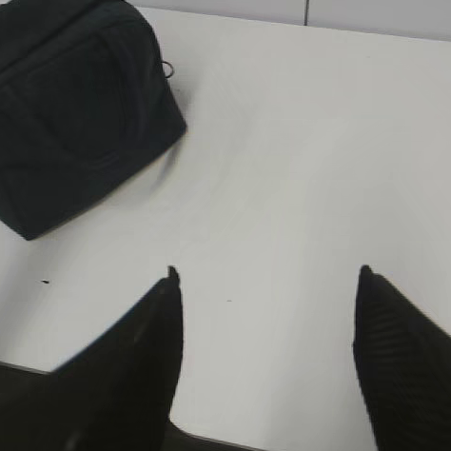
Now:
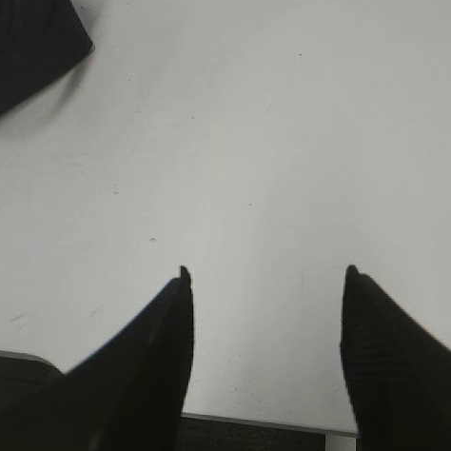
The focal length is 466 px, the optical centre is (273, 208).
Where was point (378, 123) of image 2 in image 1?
[423, 205]
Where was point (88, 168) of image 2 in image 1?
[181, 237]
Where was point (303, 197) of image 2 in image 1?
[353, 272]
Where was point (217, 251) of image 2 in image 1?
[280, 316]
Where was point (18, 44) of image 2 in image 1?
[135, 138]
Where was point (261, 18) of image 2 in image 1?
[326, 101]
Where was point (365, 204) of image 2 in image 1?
[407, 281]
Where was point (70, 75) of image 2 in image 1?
[169, 153]
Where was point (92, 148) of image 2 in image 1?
[185, 219]
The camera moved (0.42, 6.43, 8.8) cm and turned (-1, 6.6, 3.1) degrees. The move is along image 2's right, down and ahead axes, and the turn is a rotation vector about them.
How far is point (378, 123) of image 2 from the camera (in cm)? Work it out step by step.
Same point in image 1: (423, 205)
Lens distortion: small
With the camera's turn undone = (423, 205) rotated by (1, -6.6, -3.1) degrees = (365, 191)
Parallax in y = 191 − 123 = 68 px
Pixels from centre = 191 − 208 = -17 px
Depth = (focal length × move down − pixels from centre × move ahead) / parallax = (466 × 6.43 − (-17) × 8.8) / 68 = (2996.38 − (-149.6)) / 68 = 3145.98 / 68 = 46.3 cm
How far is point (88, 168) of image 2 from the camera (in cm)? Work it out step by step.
Same point in image 1: (181, 237)
Lens distortion: small
With the camera's turn undone = (181, 237) rotated by (1, -6.6, -3.1) degrees = (125, 236)
Parallax in y = 236 − 168 = 68 px
Pixels from centre = 236 − 208 = 28 px
Depth = (focal length × move down − pixels from centre × move ahead) / parallax = (466 × 6.43 − 28 × 8.8) / 68 = (2996.38 − 246.4) / 68 = 2749.98 / 68 = 40.4 cm
